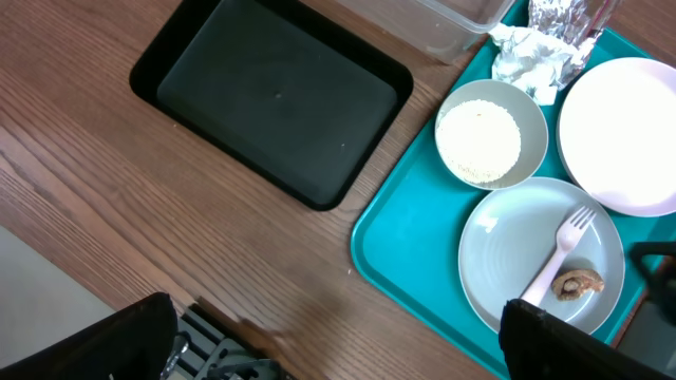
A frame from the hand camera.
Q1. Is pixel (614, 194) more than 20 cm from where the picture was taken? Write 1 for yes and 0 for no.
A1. 1

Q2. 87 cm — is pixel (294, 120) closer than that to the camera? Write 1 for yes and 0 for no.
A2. 1

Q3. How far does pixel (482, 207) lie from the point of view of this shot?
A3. Close to 38.9 cm.

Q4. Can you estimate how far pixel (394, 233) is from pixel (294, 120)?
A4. Around 17.6 cm.

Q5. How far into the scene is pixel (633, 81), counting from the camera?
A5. Roughly 40.6 cm.

